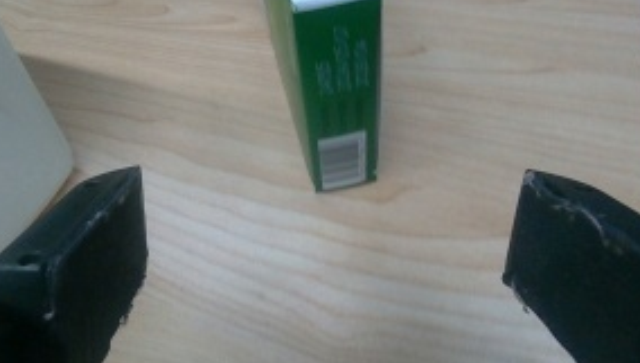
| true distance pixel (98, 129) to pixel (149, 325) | 0.12 m. |
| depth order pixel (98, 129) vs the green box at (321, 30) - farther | Pixel (98, 129). |
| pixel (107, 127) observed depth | 0.25 m. |
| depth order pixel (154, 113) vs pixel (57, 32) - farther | Pixel (57, 32). |
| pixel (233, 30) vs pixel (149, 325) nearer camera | Pixel (149, 325). |
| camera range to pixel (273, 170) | 0.22 m. |
